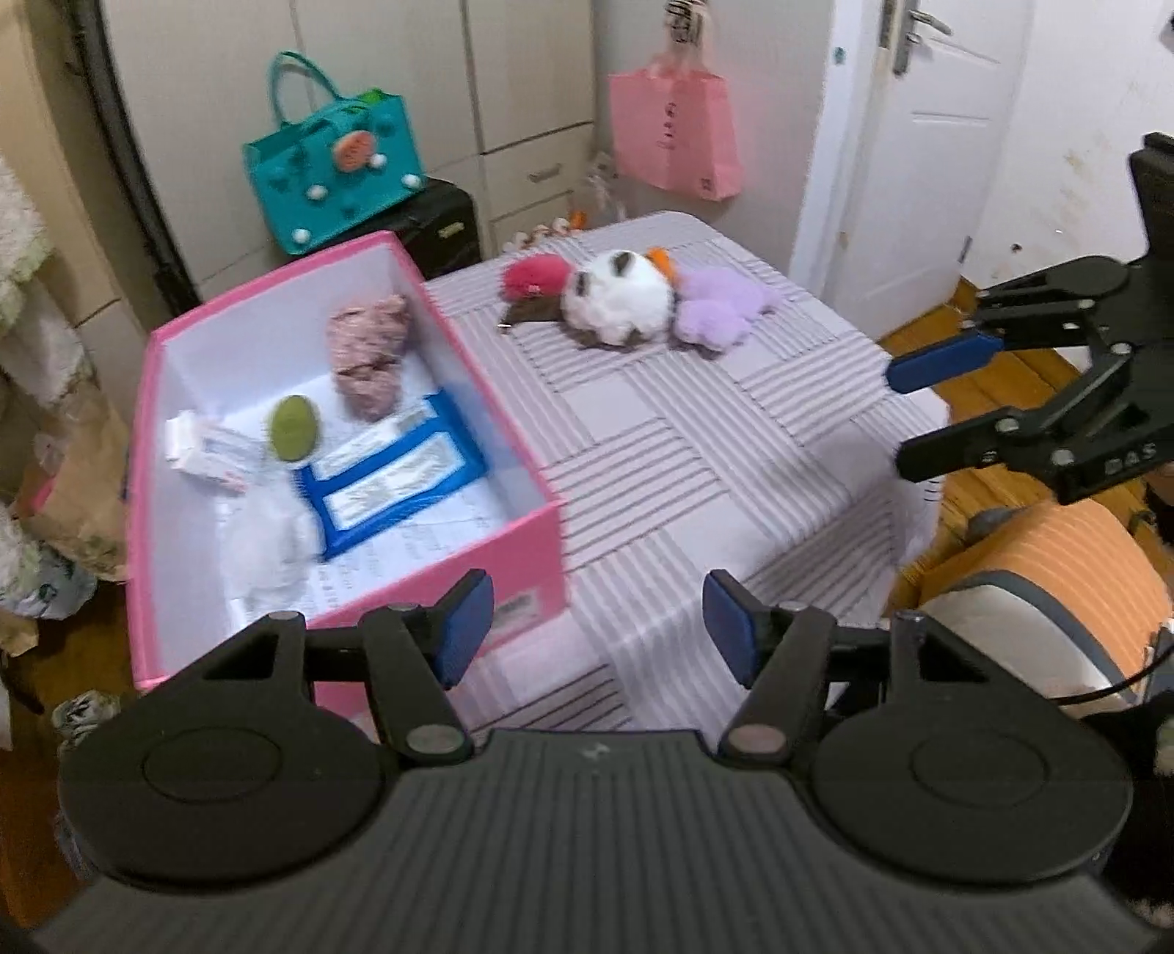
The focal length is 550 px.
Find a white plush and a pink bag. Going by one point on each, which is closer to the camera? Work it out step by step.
White plush: at (617, 296), depth ≈ 39.9 cm
Pink bag: at (670, 111), depth ≈ 96.6 cm
Compare the depths: 39.9 < 96.6
Closer to the camera: white plush
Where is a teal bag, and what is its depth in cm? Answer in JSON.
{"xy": [332, 170], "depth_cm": 75.5}
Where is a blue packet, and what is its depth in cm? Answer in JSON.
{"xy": [413, 459], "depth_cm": 34.5}
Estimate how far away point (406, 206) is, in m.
0.905
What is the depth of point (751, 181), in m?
0.976
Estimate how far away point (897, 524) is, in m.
0.376
